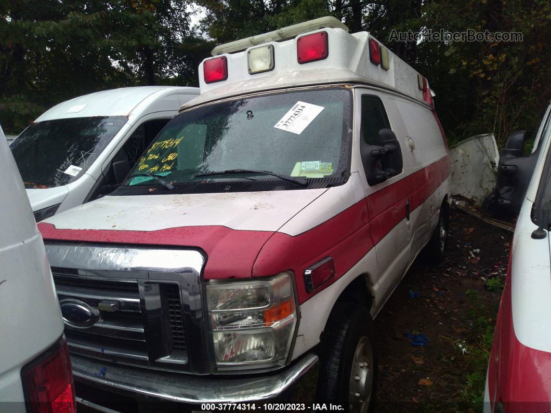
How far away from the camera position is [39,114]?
8617 millimetres

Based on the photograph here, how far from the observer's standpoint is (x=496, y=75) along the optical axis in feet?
27.9

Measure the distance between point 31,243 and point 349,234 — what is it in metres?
1.61

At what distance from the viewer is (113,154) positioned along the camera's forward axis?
450cm

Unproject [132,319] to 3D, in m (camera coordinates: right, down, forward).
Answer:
(-0.69, 0.55, 1.93)

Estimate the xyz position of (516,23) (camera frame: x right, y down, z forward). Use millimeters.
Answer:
(4955, -3754, 8219)

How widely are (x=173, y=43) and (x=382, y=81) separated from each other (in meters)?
13.8

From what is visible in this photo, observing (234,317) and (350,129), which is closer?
(234,317)

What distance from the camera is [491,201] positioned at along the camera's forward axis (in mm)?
2643

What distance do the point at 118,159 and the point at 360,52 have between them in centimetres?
294

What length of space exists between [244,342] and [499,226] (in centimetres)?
568

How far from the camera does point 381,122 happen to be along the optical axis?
10.7 feet

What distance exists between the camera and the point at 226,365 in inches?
70.0

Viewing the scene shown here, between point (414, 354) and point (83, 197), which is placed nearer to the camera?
point (414, 354)

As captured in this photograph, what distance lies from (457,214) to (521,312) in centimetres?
606

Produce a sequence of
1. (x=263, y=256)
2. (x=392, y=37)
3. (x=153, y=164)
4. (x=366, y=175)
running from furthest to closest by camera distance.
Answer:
(x=392, y=37) > (x=153, y=164) > (x=366, y=175) > (x=263, y=256)

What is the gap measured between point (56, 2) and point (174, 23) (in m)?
6.60

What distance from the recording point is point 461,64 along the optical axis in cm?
998

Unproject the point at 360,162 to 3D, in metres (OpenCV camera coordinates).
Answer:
(0.55, -0.29, 2.60)

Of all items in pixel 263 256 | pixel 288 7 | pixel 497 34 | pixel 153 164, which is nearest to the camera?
pixel 263 256

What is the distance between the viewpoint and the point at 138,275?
1826 mm

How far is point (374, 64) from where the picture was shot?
3510 millimetres

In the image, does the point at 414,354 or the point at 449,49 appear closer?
the point at 414,354
